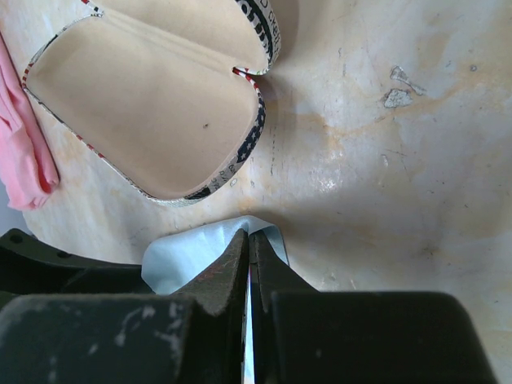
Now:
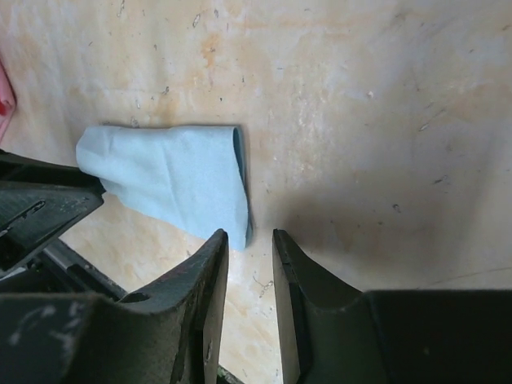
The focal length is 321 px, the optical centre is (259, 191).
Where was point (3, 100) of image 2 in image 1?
[49, 181]
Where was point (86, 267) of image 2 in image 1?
hidden
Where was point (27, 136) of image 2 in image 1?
[68, 209]
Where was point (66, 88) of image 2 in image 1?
[107, 187]
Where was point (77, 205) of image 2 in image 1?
hidden
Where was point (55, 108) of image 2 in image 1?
[96, 197]
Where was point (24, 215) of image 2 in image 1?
hidden
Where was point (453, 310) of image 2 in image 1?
on the gripper
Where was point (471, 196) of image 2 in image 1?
out of view
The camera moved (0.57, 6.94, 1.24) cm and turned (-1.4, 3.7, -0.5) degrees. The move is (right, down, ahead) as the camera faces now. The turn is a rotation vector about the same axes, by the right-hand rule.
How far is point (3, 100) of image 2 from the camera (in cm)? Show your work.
In image 1: (49, 181)
Lens distortion: small
With the camera's turn undone = (49, 181) rotated by (1.4, -3.7, 0.5) degrees = (18, 170)
Disparity in y = 170 − 100 = 70 px
Pixels from centre = 170 − 191 = -21 px
Depth = (focal length × move down − pixels from centre × move ahead) ÷ disparity = (321 × 6.94 − (-21) × 1.24) ÷ 70 = (2227.74 − (-26.04)) ÷ 70 = 2253.78 ÷ 70 = 32.2 cm
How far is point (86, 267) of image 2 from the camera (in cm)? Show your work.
In image 1: hidden, so can't triangulate
Depth by eye ≈ 38.4 cm
